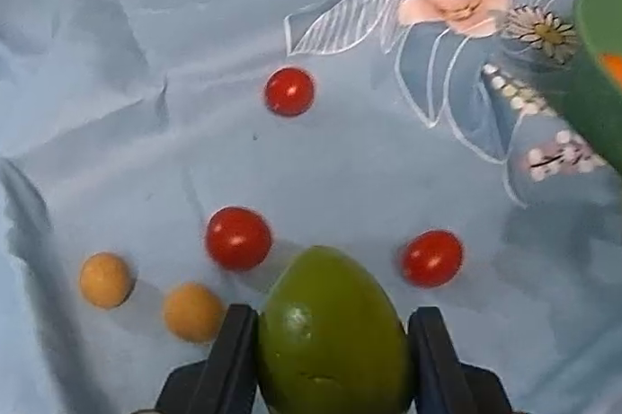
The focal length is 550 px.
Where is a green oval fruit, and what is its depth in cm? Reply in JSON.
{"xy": [336, 381], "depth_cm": 9.6}
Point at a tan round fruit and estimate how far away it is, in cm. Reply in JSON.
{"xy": [106, 279], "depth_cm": 24.0}
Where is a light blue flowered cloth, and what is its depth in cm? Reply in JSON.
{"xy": [41, 89], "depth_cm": 30.7}
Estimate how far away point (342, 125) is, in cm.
32.8
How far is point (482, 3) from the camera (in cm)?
36.2
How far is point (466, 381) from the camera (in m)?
0.09
